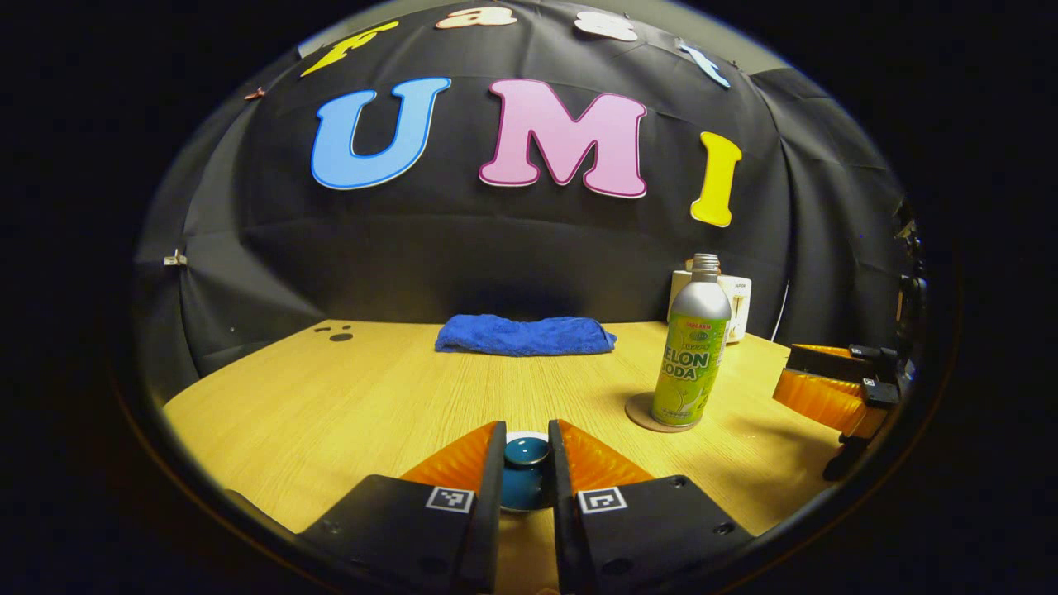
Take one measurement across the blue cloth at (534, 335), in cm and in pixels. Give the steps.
Real span ≈ 31.2 cm
Opposite edges: (439, 334), (616, 337)
Span in pixels = √((616 − 439)² + (337 − 334)²) = 177 px
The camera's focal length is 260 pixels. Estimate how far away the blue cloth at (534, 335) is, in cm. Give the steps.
Distance = focal length × real span ÷ span in pixels = 260 × 31.2 ÷ 177 = 45.8 cm
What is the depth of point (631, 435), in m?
0.211
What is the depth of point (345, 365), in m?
0.335
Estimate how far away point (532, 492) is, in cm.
9.3
